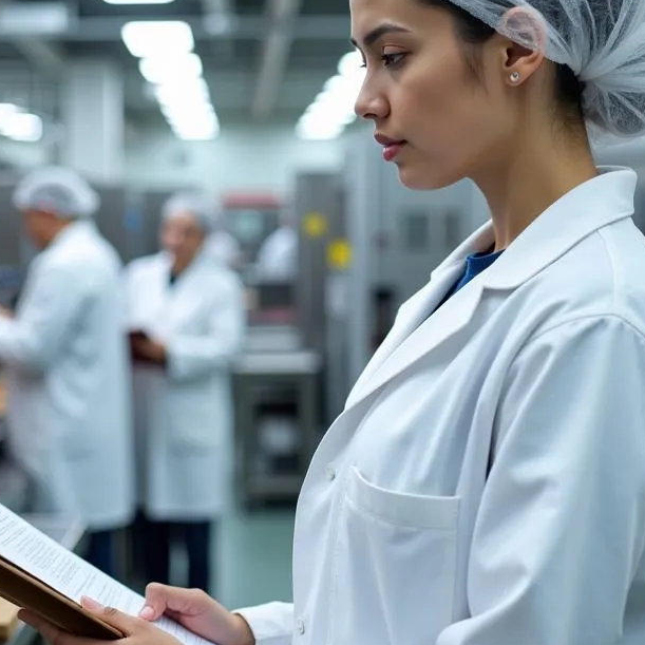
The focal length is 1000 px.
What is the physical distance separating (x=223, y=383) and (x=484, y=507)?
134 inches

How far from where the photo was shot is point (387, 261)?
14.3 feet

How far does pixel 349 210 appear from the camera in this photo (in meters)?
4.76

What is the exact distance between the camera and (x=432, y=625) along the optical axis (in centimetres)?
89

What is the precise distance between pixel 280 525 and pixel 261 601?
4.04 ft

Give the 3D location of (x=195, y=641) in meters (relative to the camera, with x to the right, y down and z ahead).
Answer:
(-0.14, 0.35, 1.11)

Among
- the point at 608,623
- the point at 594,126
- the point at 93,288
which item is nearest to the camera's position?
the point at 608,623

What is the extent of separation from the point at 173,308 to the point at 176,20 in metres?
3.88

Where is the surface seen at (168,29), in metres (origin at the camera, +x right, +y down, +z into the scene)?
(-1.13, -2.16, 7.28)

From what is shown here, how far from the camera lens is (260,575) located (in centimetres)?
425

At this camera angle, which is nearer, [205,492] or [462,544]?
[462,544]

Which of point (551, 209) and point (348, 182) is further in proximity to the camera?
point (348, 182)

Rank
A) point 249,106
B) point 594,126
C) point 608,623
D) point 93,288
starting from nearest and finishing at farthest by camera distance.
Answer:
point 608,623, point 594,126, point 93,288, point 249,106

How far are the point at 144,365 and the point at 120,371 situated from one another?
37cm

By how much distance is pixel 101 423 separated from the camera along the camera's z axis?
11.1ft

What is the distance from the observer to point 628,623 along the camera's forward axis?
0.92m

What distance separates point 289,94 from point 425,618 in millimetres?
12386

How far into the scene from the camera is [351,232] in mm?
4639

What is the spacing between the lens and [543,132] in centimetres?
96

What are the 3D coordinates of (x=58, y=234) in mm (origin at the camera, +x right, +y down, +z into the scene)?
(-925, -307, 3482)

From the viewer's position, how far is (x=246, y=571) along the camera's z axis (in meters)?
4.30

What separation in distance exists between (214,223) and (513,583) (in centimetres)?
339

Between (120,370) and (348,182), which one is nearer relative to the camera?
(120,370)
